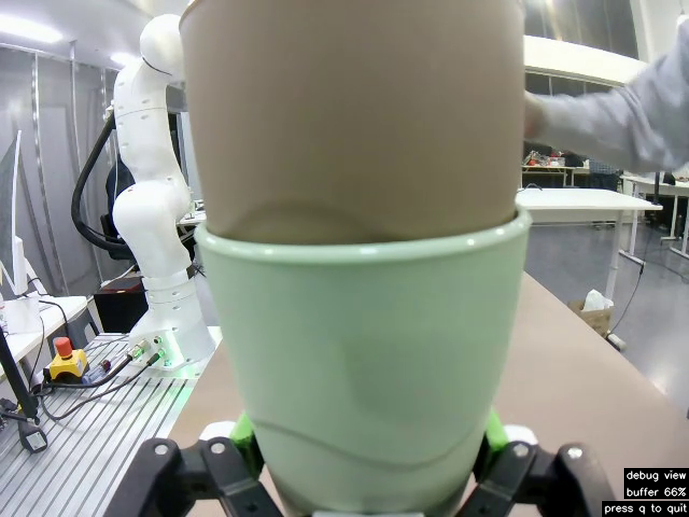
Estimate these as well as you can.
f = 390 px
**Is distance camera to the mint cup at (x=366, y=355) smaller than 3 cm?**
no

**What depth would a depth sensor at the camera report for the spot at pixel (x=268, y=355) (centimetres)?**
7.3 cm

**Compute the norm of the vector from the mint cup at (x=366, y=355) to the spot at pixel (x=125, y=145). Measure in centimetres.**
77.7 cm

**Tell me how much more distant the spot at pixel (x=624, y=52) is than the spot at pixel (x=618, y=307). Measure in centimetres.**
210.4 cm

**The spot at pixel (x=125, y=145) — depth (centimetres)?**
65.1 cm

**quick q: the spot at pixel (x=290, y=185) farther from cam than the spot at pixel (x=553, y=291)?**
no

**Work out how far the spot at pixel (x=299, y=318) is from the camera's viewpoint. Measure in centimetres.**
6.6 cm

